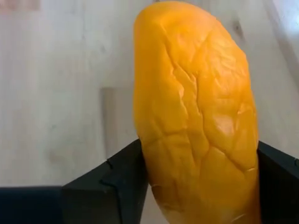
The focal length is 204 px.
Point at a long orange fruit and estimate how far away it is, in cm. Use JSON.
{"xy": [197, 112], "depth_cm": 7.2}
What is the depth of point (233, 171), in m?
0.072
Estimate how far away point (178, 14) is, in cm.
8.5
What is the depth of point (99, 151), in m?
0.141
